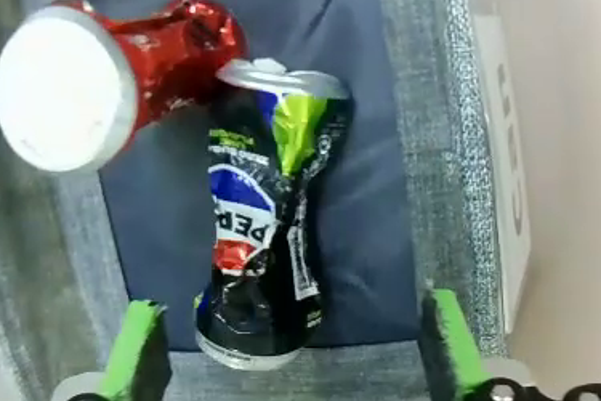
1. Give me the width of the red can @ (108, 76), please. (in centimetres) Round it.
4
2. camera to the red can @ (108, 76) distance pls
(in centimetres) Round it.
16
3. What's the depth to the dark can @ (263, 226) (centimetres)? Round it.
24
